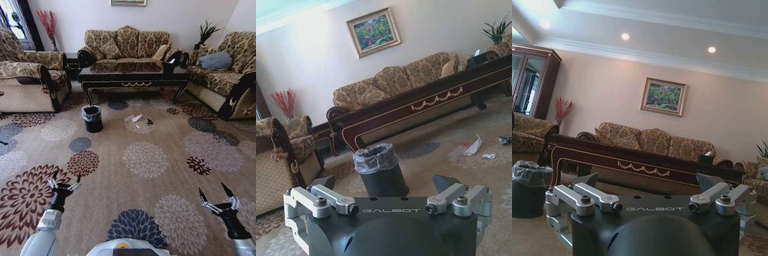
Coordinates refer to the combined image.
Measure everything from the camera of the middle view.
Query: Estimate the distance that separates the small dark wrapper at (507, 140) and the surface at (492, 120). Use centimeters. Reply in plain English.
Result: distance from the small dark wrapper at (507, 140) to the surface at (492, 120) is roughly 72.6 cm
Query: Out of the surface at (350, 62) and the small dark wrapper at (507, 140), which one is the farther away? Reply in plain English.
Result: Comparing the surface at (350, 62) with the small dark wrapper at (507, 140), the object at greater depth is the surface at (350, 62).
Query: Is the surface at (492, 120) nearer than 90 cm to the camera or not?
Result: no
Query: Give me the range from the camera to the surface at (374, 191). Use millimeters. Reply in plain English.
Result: Along the camera's viewing axis, the surface at (374, 191) is 1076 mm out.
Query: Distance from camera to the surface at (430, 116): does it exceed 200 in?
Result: no
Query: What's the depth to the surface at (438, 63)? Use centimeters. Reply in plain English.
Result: In this image, the depth of the surface at (438, 63) is roughly 353.3 cm.
